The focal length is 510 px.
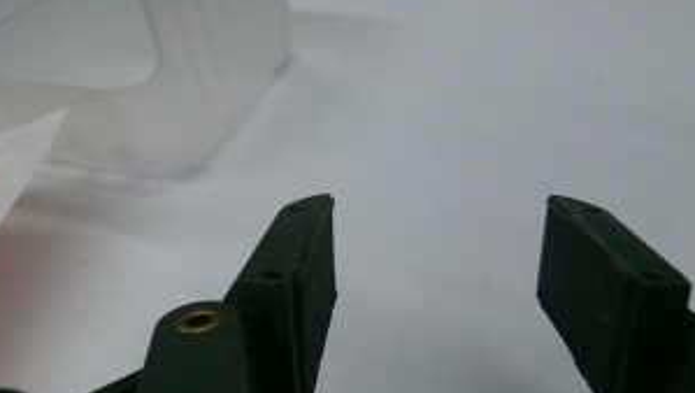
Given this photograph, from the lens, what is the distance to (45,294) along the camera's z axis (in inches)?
8.04

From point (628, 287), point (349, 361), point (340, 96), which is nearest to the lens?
point (628, 287)

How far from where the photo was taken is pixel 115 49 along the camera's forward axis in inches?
11.26

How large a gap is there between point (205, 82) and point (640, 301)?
205 mm

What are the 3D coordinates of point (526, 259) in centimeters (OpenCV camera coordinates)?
(6.6, 2.3, 18.0)

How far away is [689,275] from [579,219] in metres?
0.11

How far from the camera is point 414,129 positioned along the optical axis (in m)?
0.24

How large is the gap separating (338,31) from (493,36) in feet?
0.32

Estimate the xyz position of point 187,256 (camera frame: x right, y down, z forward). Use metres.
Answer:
(-0.063, 0.024, 0.207)

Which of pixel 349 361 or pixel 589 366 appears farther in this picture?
pixel 349 361

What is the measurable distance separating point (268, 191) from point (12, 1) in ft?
0.59

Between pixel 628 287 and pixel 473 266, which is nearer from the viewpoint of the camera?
pixel 628 287

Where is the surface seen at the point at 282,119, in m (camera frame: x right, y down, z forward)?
(-0.032, -0.039, 0.264)

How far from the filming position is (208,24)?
22.4 cm

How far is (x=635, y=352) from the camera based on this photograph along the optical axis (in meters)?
0.07

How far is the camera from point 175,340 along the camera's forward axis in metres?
0.07

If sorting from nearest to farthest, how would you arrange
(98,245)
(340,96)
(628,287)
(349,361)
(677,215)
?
(628,287) < (349,361) < (677,215) < (98,245) < (340,96)

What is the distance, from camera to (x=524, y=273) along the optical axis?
0.18m

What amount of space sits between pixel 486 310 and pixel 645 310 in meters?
0.10

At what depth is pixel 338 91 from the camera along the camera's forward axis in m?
0.28

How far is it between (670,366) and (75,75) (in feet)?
0.92

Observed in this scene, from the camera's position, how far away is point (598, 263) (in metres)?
0.08
